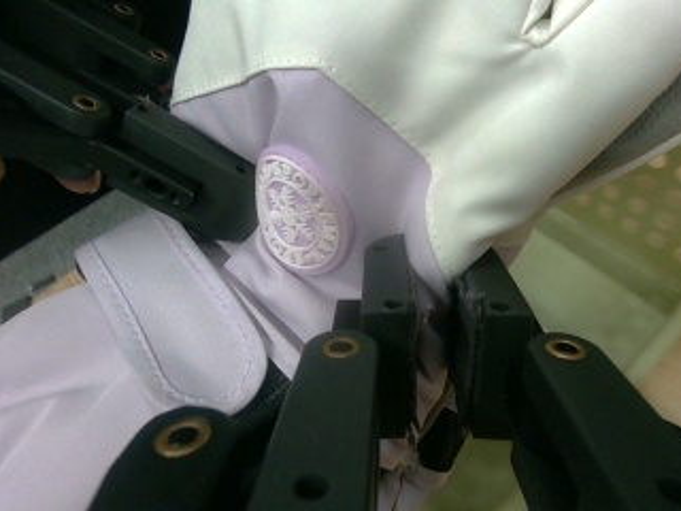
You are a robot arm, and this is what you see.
the spot at pixel column 373, row 328 or the spot at pixel column 233, row 26 farther away: The spot at pixel column 233, row 26
the spot at pixel column 120, row 35 camera depth: 140 millimetres
the spot at pixel column 648, row 211 range from camera: 217 millimetres
